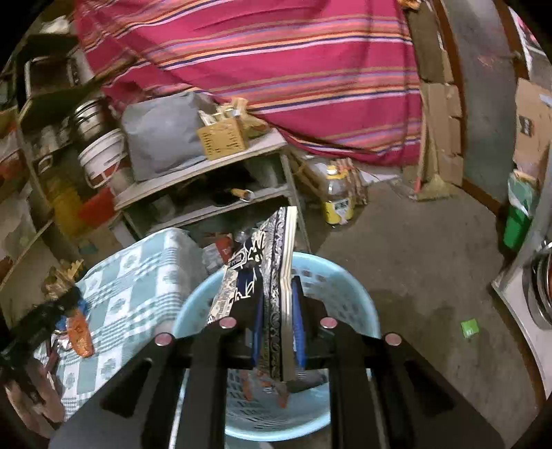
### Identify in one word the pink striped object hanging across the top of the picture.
Cloth

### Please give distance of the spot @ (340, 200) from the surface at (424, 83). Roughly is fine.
103 centimetres

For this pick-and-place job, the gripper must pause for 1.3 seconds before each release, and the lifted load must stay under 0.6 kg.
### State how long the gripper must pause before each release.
The gripper must pause for 1.3 seconds before each release.

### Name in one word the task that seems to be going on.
Tidying

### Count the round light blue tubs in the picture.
There is one round light blue tub.

